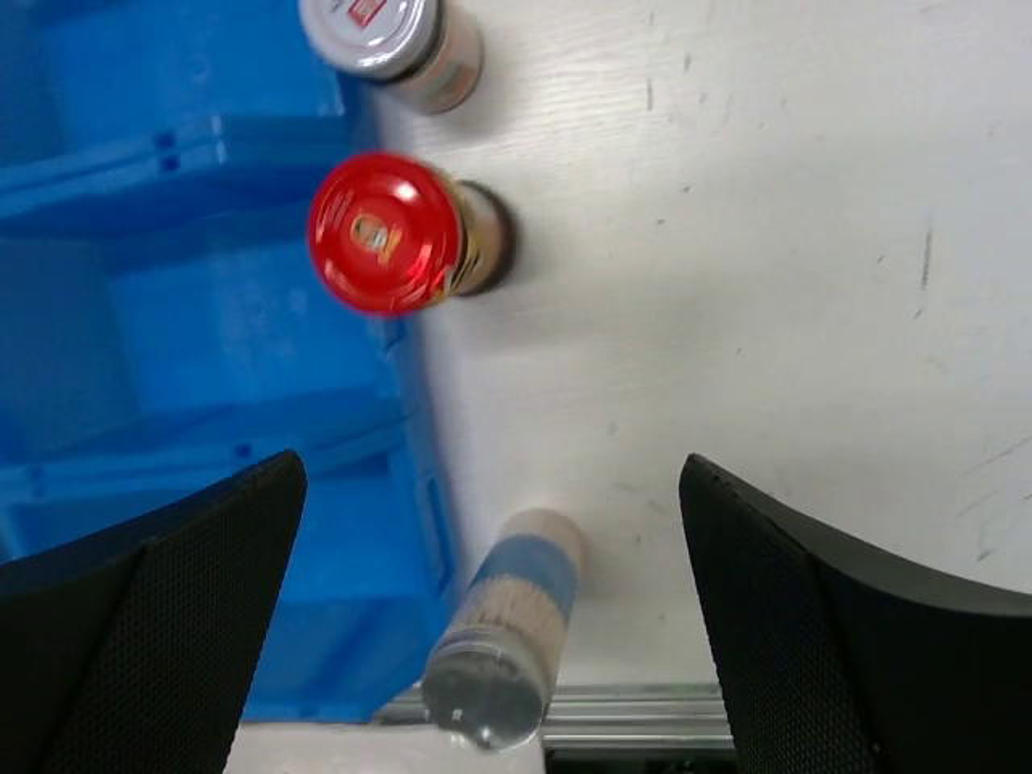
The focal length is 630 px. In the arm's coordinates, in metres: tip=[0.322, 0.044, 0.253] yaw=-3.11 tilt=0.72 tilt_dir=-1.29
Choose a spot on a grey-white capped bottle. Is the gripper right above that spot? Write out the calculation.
Grey-white capped bottle: pixel (387, 42)
Spot straight below the gripper: (594, 348)
Offset right in the image ~ -0.084 m
Offset up in the image ~ 0.145 m
Image right, in the arm's axes = (cos(yaw), sin(yaw)) = (cos(-3.11), sin(-3.11)) = (-1.000, -0.032)
Image up, in the arm's axes = (-sin(yaw), cos(yaw)) = (0.032, -1.000)
Move = offset right * image right + offset up * image up = -0.084 * (-1.000, -0.032) + 0.145 * (0.032, -1.000) = (0.089, -0.142) m
Target = tip + move = (0.322, 0.044) + (0.089, -0.142) = (0.411, -0.098) m
Length of the move = sqrt(0.089**2 + (-0.142)**2) = 0.168 m
Lined up (within 0.02 m)? 0.168 >= 0.02, so no
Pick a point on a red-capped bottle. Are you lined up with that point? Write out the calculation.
Red-capped bottle: pixel (387, 234)
Spot straight below the gripper: (594, 348)
Offset right in the image ~ -0.070 m
Offset up in the image ~ 0.059 m
Image right, in the arm's axes = (cos(yaw), sin(yaw)) = (cos(-3.11), sin(-3.11)) = (-1.000, -0.032)
Image up, in the arm's axes = (-sin(yaw), cos(yaw)) = (0.032, -1.000)
Move = offset right * image right + offset up * image up = -0.070 * (-1.000, -0.032) + 0.059 * (0.032, -1.000) = (0.072, -0.057) m
Target = tip + move = (0.322, 0.044) + (0.072, -0.057) = (0.394, -0.013) m
Length of the move = sqrt(0.072**2 + (-0.057)**2) = 0.092 m
Lined up (within 0.02 m)? 0.092 >= 0.02, so no
